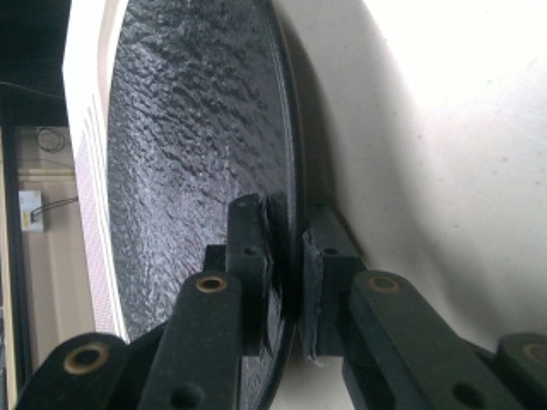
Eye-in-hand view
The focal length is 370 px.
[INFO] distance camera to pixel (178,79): 7 inches.
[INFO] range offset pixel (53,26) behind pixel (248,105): 49 inches.
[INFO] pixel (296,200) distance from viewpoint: 3 inches.
